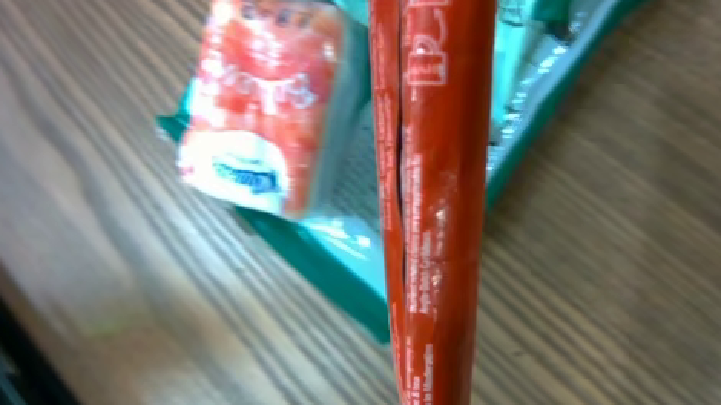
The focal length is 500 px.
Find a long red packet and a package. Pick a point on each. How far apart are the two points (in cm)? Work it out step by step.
Long red packet: at (430, 19), depth ≈ 5.1 cm
Package: at (281, 92), depth ≈ 16.9 cm
Difference in the image plane ≈ 6.0 cm
Depth difference = 16.9 - 5.1 = 11.8 cm
Distance = sqrt(difference in the image plane^2 + depth difference^2) = sqrt(6.0^2 + 11.8^2) = 13.2 cm
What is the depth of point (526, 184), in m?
0.175
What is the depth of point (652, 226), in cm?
16.0
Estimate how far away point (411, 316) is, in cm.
6.5
